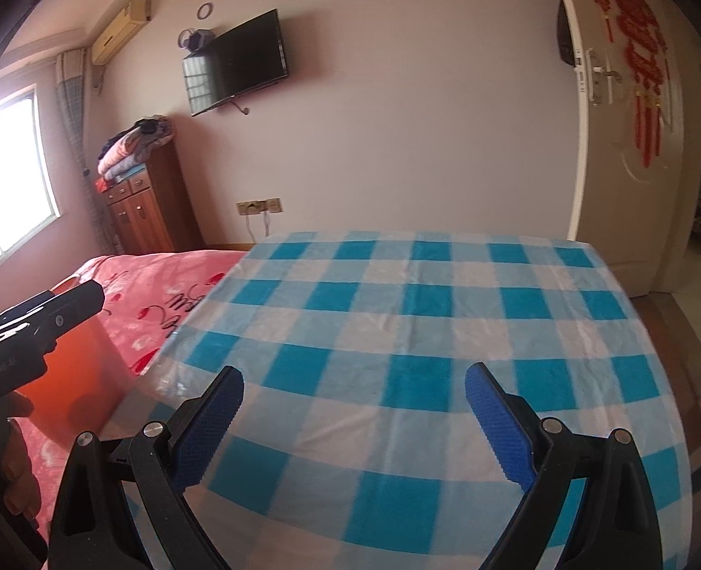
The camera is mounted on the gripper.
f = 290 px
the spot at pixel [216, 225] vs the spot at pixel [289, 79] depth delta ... 738 mm
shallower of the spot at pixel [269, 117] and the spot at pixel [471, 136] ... the spot at pixel [471, 136]
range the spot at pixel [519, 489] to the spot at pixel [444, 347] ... 148 mm
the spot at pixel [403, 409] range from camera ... 206 mm
